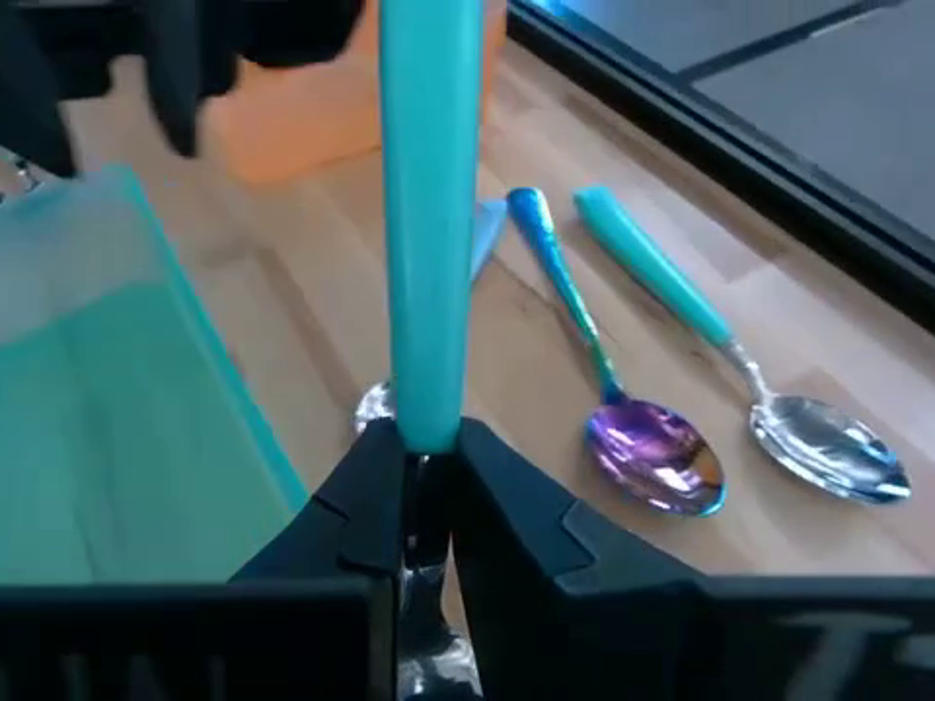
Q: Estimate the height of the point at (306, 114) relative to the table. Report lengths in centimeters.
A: 3.9
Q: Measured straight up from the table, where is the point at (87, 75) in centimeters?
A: 14.2
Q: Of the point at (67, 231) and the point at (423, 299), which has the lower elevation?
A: point at (67, 231)
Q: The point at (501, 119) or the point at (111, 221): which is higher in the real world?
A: point at (111, 221)
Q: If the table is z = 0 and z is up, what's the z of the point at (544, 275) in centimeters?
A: 0.0
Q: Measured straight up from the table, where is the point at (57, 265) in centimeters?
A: 2.5
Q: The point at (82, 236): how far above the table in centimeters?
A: 3.6
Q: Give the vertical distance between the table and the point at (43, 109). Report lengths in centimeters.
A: 17.5
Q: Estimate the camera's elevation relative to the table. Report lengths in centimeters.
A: 23.9
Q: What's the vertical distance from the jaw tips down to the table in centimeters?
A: 14.0
